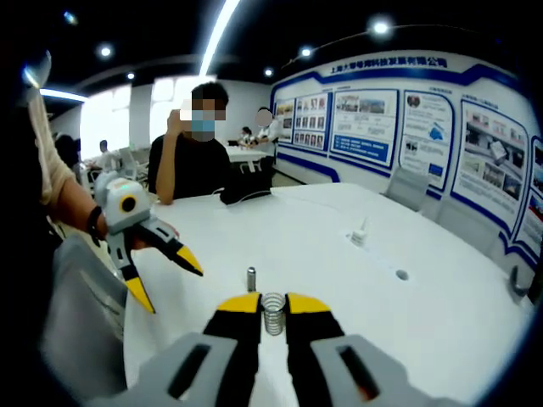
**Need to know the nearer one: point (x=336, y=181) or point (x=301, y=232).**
point (x=301, y=232)

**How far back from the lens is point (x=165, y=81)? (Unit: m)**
2.98

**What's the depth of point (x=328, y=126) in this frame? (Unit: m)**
2.67

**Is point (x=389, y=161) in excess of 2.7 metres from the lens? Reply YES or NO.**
NO

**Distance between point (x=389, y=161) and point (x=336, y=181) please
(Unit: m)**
1.04

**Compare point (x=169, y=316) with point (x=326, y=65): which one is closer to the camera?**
point (x=169, y=316)

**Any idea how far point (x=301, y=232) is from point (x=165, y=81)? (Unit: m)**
4.98

